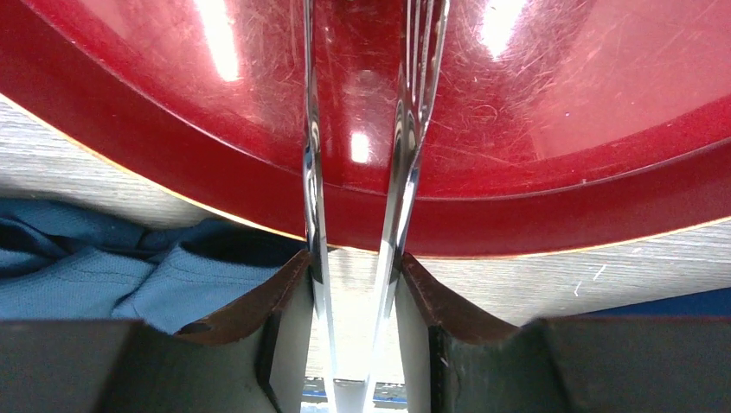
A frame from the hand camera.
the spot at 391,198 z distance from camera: 13.6 centimetres
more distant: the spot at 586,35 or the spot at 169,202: the spot at 169,202
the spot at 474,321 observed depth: 7.5 centimetres
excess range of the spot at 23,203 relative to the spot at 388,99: 4.8 centimetres
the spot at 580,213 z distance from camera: 14.6 centimetres
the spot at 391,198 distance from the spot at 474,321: 6.7 centimetres
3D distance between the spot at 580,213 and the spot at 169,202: 18.2 centimetres
